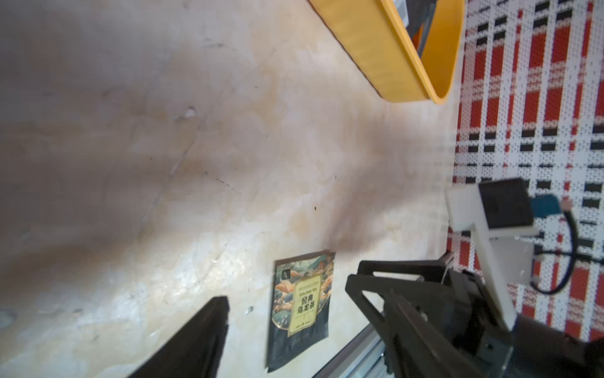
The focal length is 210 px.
point x=54, y=255 z distance from camera:
0.097 m.
point x=345, y=174 camera depth:
0.244 m.
viewer distance to point x=146, y=39:
0.112 m.
camera-to-point x=192, y=343 distance:
0.071 m.
nearer to lens (point x=382, y=25 / point x=80, y=329):
Point x=80, y=329.
